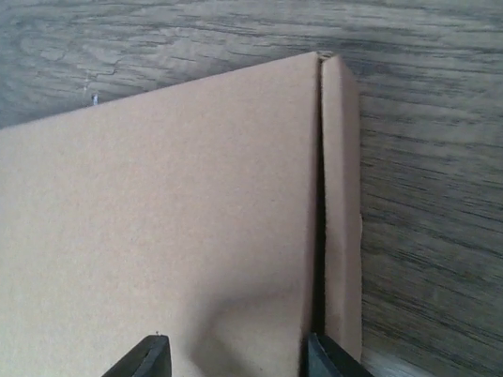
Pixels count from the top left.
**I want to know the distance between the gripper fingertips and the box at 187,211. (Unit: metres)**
0.043 m

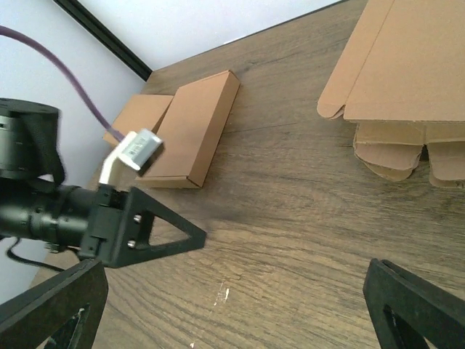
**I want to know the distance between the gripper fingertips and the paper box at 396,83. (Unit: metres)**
0.261 m

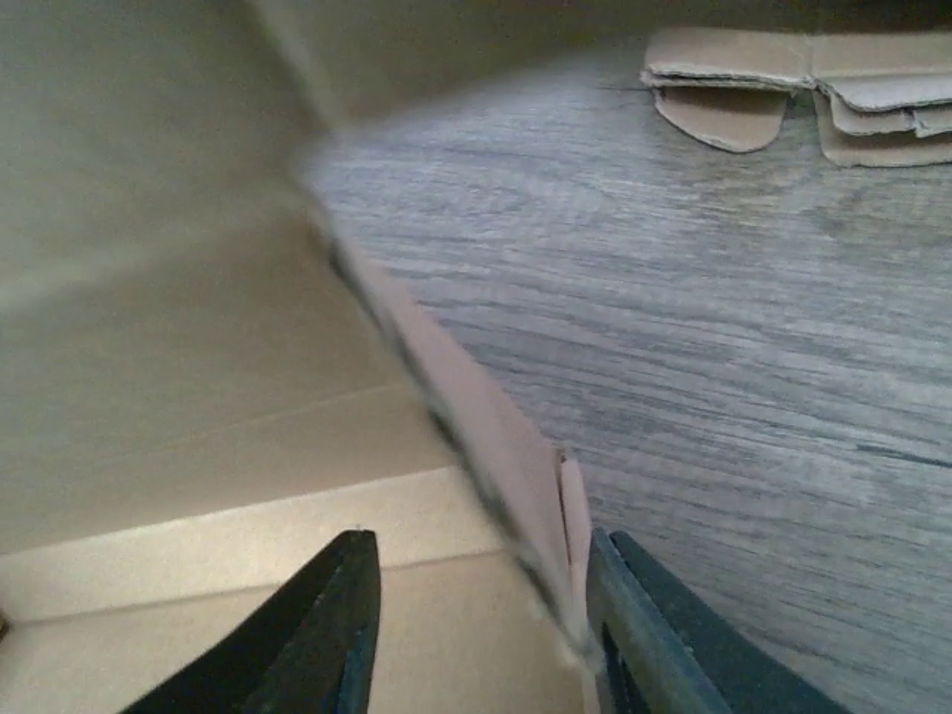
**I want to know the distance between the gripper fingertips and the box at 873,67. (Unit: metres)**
0.225 m

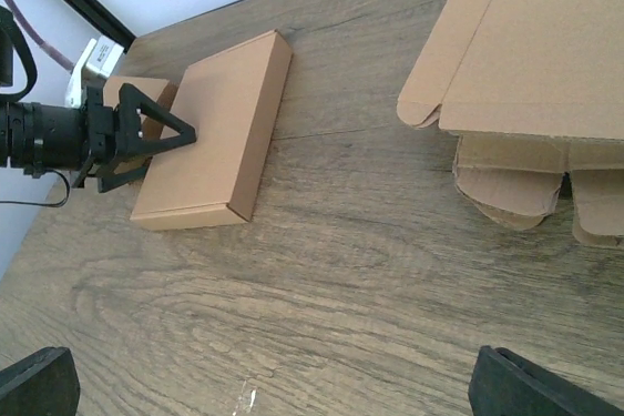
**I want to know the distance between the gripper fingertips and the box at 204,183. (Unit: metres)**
0.302 m

